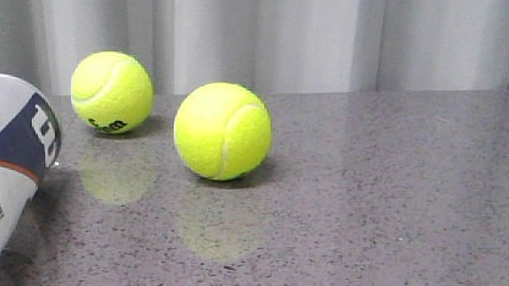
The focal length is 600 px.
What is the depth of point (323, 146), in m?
0.500
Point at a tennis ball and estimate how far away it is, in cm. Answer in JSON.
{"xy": [222, 121], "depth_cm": 39.6}
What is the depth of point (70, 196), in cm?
40.1
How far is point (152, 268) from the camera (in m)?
0.318
